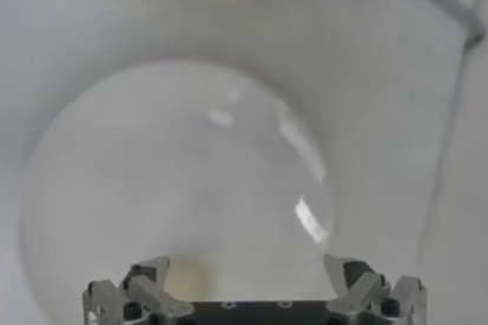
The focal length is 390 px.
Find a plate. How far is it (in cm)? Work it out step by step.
Location: (178, 174)
Opposite edges: (21, 221), (323, 164)
Size in pixels = sqrt((323 - 21)**2 + (221 - 164)**2) = 307 px
Actual size ~ 30.4 cm
Distance from the camera = focal length * actual size / size in pixels = 390 * 30.4 / 307 = 38.6 cm
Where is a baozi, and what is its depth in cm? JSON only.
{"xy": [188, 274], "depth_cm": 40.7}
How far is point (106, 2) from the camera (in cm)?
36.6
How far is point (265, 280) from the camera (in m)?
0.429
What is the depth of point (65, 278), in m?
0.375
